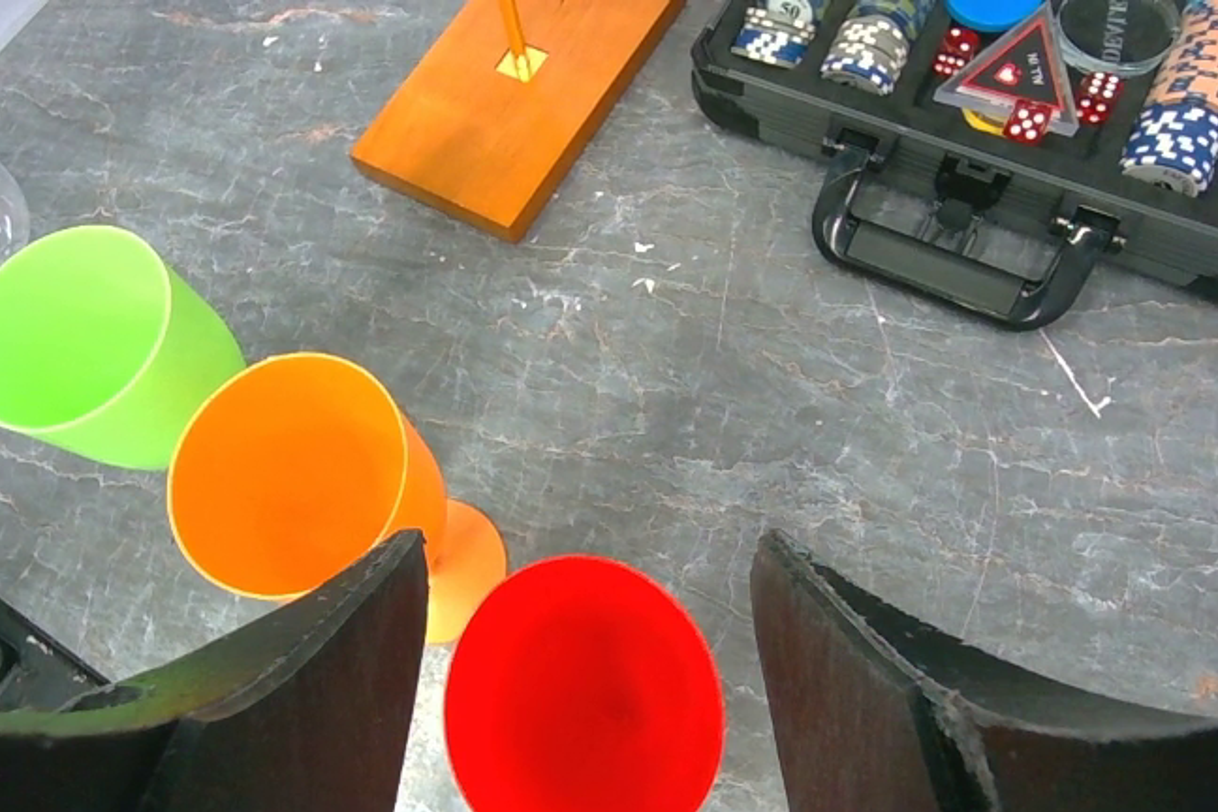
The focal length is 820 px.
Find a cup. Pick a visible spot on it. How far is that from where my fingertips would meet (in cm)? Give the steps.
Where the fingertips would meet: at (588, 545), depth ≈ 15.0 cm
Cup: at (100, 352), depth ≈ 33.9 cm
Forward = object depth − fingertip depth = 33.9 − 15.0 = 18.9 cm
Right of the fingertips ≈ -20.7 cm
Down from the fingertips ≈ -5.9 cm
Distance = √(forward² + right² + down²) = √(18.9² + (-20.7)² + (-5.9)²) = 28.6 cm
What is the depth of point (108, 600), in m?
0.434
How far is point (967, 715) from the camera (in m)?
0.066
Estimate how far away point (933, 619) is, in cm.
38.3
